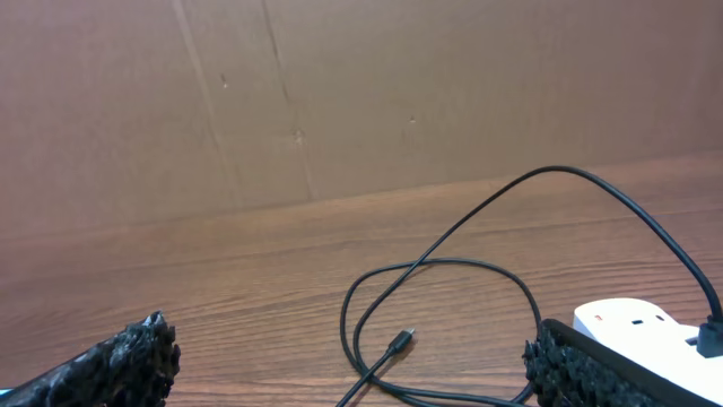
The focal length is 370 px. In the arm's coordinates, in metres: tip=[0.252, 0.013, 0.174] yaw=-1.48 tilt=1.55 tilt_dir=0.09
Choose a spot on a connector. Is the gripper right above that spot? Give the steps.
Connector: pixel (398, 338)
Spot straight below the gripper: below the picture
Offset right in the picture ≈ 0.002 m
Offset up in the picture ≈ 0.166 m
Picture right, in the arm's axes = (cos(yaw), sin(yaw)) = (cos(-1.48), sin(-1.48)) = (0.091, -0.996)
Picture up, in the arm's axes = (-sin(yaw), cos(yaw)) = (0.996, 0.091)
Move = offset right × picture right + offset up × picture up = 0.002 × (0.091, -0.996) + 0.166 × (0.996, 0.091) = (0.166, 0.013) m
Target = tip + move = (0.252, 0.013) + (0.166, 0.013) = (0.418, 0.026) m
Length of the move = √(0.166² + 0.013²) = 0.167 m
Lined up (within 0.02 m)? 0.167 ≥ 0.02, so no
